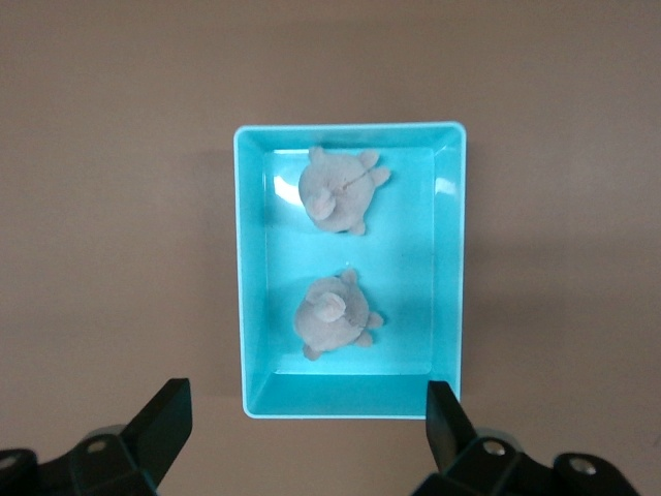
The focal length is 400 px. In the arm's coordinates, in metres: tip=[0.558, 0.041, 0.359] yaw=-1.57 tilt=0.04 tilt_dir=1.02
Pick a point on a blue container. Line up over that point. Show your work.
Blue container: pixel (407, 260)
Spot straight below the gripper: (334, 287)
Offset right in the image ≈ 0.095 m
Offset up in the image ≈ 0.025 m
Image right, in the arm's axes = (cos(yaw), sin(yaw)) = (cos(-1.57), sin(-1.57)) = (0.001, -1.000)
Image up, in the arm's axes = (-sin(yaw), cos(yaw)) = (1.000, 0.001)
Move = offset right × image right + offset up × image up = 0.095 × (0.001, -1.000) + 0.025 × (1.000, 0.001) = (0.025, -0.095) m
Goal = tip + move = (0.558, 0.041) + (0.025, -0.095) = (0.583, -0.054) m
Length of the move = √(0.025² + (-0.095)²) = 0.098 m
Already lined up (within 0.02 m)? 0.098 ≥ 0.02, so no
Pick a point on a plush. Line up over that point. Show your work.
Plush: pixel (338, 183)
Spot straight below the gripper: (334, 287)
Offset right in the image ≈ 0.006 m
Offset up in the image ≈ 0.123 m
Image right, in the arm's axes = (cos(yaw), sin(yaw)) = (cos(-1.57), sin(-1.57)) = (0.001, -1.000)
Image up, in the arm's axes = (-sin(yaw), cos(yaw)) = (1.000, 0.001)
Move = offset right × image right + offset up × image up = 0.006 × (0.001, -1.000) + 0.123 × (1.000, 0.001) = (0.123, -0.006) m
Goal = tip + move = (0.558, 0.041) + (0.123, -0.006) = (0.681, 0.035) m
Length of the move = √(0.123² + (-0.006)²) = 0.123 m
Already lined up (within 0.02 m)? 0.123 ≥ 0.02, so no
